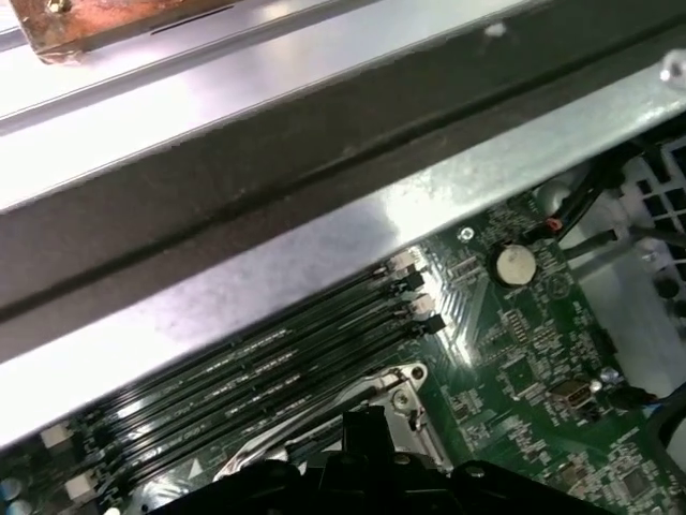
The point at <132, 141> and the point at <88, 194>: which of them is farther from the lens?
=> The point at <132, 141>
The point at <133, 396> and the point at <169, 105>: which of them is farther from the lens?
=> The point at <169, 105>
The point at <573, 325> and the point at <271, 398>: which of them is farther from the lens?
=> The point at <573, 325>
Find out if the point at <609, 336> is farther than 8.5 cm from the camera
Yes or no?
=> Yes
